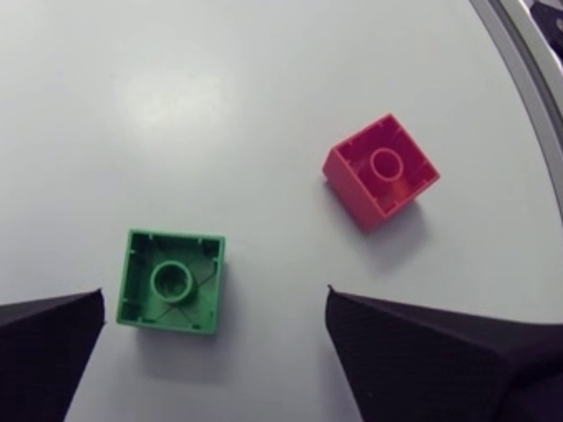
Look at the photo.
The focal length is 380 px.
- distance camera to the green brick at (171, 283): 0.115 meters
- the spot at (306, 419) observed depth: 0.123 meters
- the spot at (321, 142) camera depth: 0.159 meters
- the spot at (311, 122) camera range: 0.162 meters
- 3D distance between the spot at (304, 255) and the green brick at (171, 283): 0.052 meters
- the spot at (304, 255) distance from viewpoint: 0.143 meters
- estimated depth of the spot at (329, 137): 0.160 meters
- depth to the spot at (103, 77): 0.160 meters
